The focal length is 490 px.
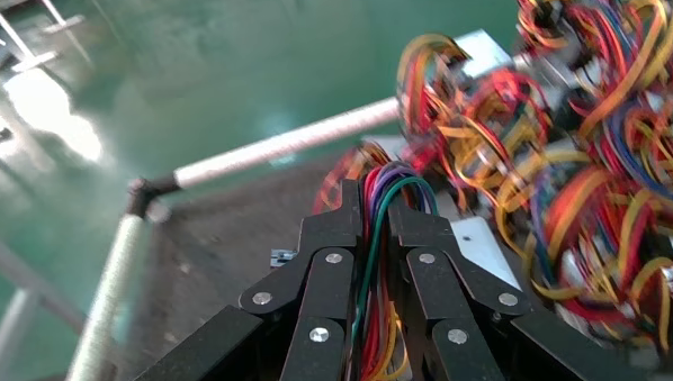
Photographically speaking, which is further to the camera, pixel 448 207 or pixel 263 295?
pixel 448 207

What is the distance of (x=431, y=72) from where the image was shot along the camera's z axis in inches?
20.41

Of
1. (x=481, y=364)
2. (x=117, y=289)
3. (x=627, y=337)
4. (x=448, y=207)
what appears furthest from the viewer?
(x=117, y=289)

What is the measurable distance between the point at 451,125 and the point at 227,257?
0.415 m

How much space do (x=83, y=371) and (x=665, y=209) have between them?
541mm

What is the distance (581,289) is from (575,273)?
0.033 ft

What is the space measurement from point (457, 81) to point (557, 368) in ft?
1.405

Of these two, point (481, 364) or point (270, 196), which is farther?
point (270, 196)

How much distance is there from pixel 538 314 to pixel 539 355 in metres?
0.012

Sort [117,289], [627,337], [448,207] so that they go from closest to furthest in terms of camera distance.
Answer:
[627,337], [448,207], [117,289]

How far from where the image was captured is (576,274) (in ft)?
0.938

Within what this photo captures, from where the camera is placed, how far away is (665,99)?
0.340m

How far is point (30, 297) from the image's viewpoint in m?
0.883

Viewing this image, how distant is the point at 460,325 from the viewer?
0.315 feet

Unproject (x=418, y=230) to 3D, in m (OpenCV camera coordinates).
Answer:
(0.023, 0.011, 0.137)

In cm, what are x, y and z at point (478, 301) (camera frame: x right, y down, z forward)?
(3.1, 2.4, 10.6)

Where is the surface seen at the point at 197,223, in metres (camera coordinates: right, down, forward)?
(-0.202, 0.048, 0.717)

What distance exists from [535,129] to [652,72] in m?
0.083

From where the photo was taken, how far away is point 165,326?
2.009ft

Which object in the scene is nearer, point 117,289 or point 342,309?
point 342,309

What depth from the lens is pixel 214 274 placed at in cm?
64.5

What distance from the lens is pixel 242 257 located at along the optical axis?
650 millimetres

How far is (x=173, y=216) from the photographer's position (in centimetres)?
74.1
